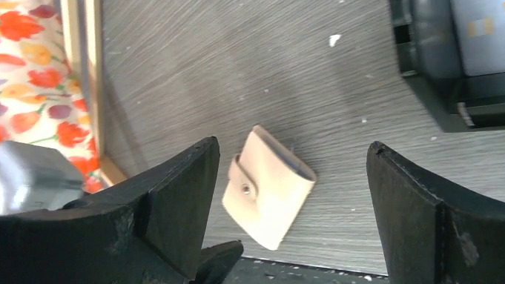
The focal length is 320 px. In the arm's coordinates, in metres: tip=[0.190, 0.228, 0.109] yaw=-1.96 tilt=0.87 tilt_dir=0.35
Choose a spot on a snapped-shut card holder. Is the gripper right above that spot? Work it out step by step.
Snapped-shut card holder: at (272, 178)
Where the gripper would land: (381, 105)
Gap right in the image ≈ -0.087 m
Gap up in the image ≈ -0.076 m
Image right, in the arm's axes = (cos(yaw), sin(yaw)) = (cos(-1.96), sin(-1.96)) = (-0.379, -0.925)
Image up, in the arm's axes = (-sin(yaw), cos(yaw)) = (0.925, -0.379)
Move = gap right * image right + gap up * image up = -0.087 * (-0.379, -0.925) + (-0.076) * (0.925, -0.379) = (-0.037, 0.109) m
Goal = tip + move = (0.190, 0.228) + (-0.037, 0.109) = (0.153, 0.337) m
Distance to move = sqrt((-0.037)^2 + 0.109^2) = 0.115 m
Lined up (within 0.02 m)? 0.115 >= 0.02, so no
